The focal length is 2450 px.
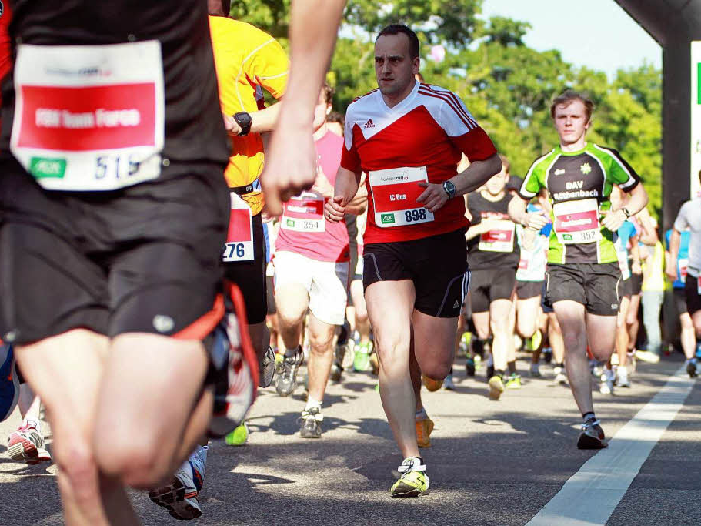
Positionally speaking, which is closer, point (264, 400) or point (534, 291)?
point (264, 400)

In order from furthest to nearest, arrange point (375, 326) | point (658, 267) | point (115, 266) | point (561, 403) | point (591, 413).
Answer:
point (658, 267) > point (561, 403) > point (591, 413) > point (375, 326) > point (115, 266)

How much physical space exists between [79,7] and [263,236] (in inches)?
222

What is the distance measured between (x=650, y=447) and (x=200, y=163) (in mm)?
9899

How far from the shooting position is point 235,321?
486 centimetres

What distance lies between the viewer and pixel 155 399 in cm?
436

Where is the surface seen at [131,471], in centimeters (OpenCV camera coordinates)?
(-39, 37, 437)

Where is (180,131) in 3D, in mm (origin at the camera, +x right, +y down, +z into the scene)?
(-347, -268, 4995)

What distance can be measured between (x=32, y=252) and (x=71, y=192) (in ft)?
0.52

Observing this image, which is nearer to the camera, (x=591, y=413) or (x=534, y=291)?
(x=591, y=413)

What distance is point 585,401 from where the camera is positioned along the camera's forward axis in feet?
50.0

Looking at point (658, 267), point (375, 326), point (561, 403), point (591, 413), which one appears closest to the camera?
point (375, 326)

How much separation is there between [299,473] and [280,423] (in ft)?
16.5

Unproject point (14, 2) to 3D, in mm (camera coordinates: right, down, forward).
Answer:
(-698, -540, 5086)

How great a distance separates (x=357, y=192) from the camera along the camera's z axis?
13.5 metres

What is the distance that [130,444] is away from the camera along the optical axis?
4317 mm

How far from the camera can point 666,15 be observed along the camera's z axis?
1552 inches

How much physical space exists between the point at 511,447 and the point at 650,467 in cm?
194

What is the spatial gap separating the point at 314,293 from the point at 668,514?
8.22m

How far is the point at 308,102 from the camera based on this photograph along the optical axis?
4620 millimetres

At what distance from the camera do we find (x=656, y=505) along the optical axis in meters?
10.3

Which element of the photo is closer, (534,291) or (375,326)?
(375,326)

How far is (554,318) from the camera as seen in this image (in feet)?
101
